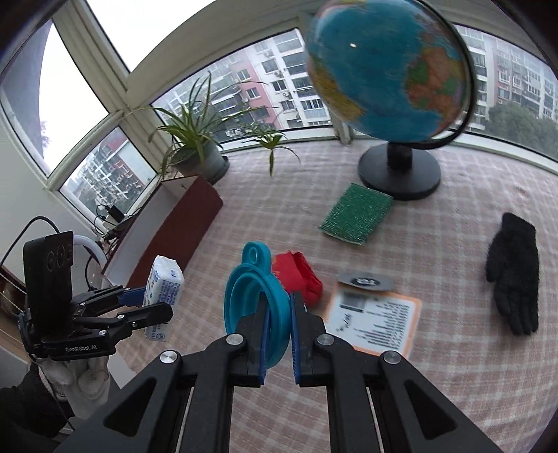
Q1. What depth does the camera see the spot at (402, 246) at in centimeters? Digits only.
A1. 28.7

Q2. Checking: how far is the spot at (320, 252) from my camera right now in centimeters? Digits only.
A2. 33.6

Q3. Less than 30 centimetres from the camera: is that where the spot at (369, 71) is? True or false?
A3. true

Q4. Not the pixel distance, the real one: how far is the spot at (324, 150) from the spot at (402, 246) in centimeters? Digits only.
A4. 31.9

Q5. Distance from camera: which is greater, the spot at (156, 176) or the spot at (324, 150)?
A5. spot at (156, 176)

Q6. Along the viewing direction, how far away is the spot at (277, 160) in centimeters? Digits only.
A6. 53.9

